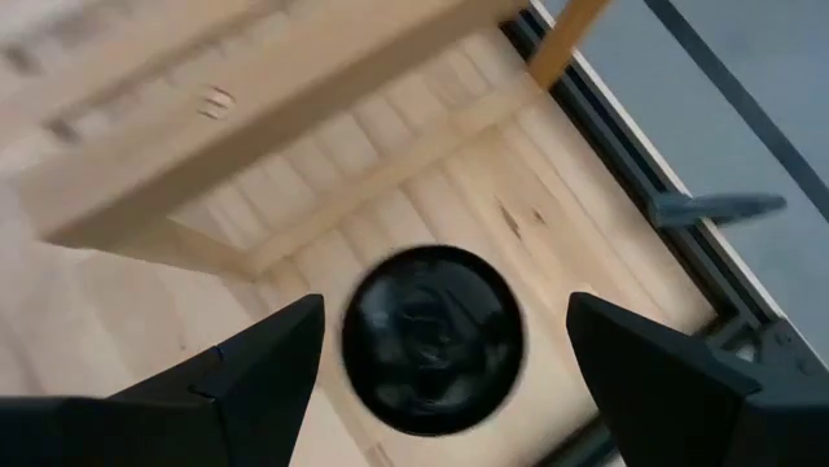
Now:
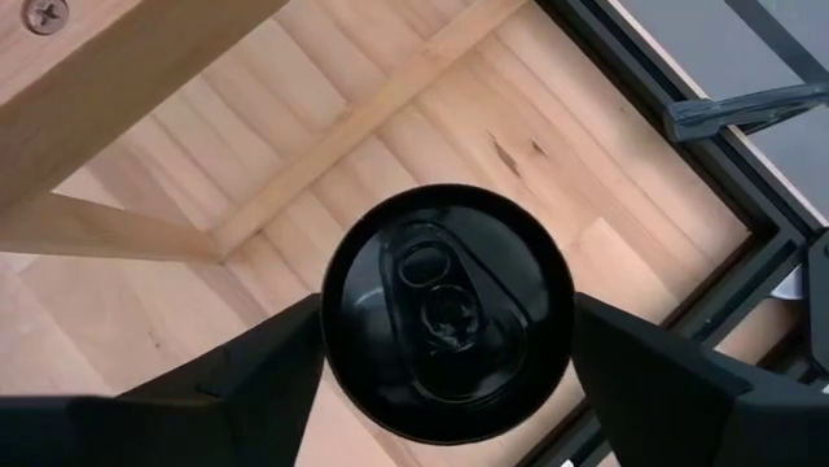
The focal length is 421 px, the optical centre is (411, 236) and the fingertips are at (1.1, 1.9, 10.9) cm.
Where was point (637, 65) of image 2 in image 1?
[631, 159]
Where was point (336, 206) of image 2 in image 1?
[357, 244]
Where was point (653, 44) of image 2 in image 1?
[645, 142]
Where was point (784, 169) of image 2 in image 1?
[748, 261]
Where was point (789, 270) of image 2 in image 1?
[741, 346]
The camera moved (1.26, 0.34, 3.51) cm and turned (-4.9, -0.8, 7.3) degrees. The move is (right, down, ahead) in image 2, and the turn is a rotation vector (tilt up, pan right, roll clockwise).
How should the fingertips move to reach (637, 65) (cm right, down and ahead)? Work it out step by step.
Match in image 1: (631, 159)
Lens distortion: small
Without the rotation = (631, 159) rotated by (4.9, 0.8, -7.3) degrees = (629, 92)
Disparity in y = 92 - 65 = 27 px
Pixels from centre = 92 - 236 = -144 px
Depth = (focal length · move down - pixels from centre · move ahead) / disparity = (421 · 0.34 - (-144) · 3.51) / 27 = (143.14 - (-505.44)) / 27 = 648.58 / 27 = 24.0 cm
Right of the camera ≈ 13.1 cm
Down from the camera ≈ -9.9 cm
Offset = (right, down, depth) - fingertips = (13.1, -9.9, 24.0) - (1.1, 1.9, 10.9) = (12.0, -11.8, 13.1) cm
Is that point where the fingertips would close? no
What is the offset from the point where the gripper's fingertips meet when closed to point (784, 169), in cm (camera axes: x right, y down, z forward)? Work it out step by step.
Match in image 1: (748, 261)
Lens distortion: small
Without the rotation = (748, 261) rotated by (4.9, 0.8, -7.3) degrees = (757, 181)
Disparity in x = 757 - 784 = -27 px
Pixels from centre = 757 - 411 = 346 px
Depth = (focal length · move right - pixels from centre · move ahead) / disparity = (421 · 1.26 - 346 · 3.51) / (-27) = (530.46 - 1214.46) / (-27) = -684 / (-27) = 25.3 cm
Right of the camera ≈ 22.8 cm
Down from the camera ≈ -4.1 cm
Offset = (right, down, depth) - fingertips = (22.8, -4.1, 25.3) - (1.1, 1.9, 10.9) = (21.7, -6.0, 14.4) cm
Is that point where the fingertips would close? no
